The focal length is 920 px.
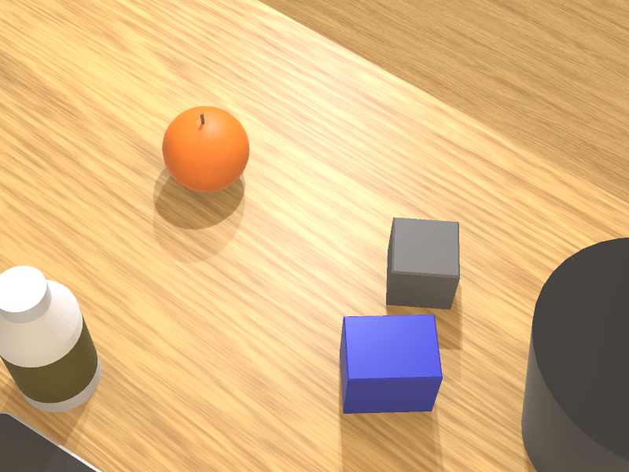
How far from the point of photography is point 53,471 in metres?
0.560

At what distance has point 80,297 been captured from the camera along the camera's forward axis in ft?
2.090

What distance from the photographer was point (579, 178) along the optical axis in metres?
0.706

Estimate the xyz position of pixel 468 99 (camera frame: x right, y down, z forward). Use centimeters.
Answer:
(28.4, -25.2, 169.8)

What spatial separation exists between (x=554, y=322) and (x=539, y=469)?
124mm

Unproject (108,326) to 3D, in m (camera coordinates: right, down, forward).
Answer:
(-0.141, 0.061, 0.625)

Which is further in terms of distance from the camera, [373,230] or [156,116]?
[156,116]

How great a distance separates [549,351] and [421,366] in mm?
96

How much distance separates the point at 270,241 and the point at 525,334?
0.628ft

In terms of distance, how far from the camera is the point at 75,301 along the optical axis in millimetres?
545

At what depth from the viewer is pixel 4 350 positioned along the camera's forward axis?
0.526 meters

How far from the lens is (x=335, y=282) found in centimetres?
64.9

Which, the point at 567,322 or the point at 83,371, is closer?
the point at 567,322

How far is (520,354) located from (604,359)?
0.465ft

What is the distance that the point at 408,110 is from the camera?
0.739 metres

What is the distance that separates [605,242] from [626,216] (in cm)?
17.9

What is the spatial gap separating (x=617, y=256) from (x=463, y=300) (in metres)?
0.147

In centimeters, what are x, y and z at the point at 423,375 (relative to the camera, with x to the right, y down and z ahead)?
(6.6, 8.4, 55.3)

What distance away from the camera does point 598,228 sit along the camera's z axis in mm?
680

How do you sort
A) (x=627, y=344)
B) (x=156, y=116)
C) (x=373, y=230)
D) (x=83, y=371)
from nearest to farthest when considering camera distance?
(x=627, y=344) → (x=83, y=371) → (x=373, y=230) → (x=156, y=116)

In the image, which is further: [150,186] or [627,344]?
[150,186]

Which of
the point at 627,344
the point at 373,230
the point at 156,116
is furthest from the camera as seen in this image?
the point at 156,116

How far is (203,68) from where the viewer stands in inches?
29.89
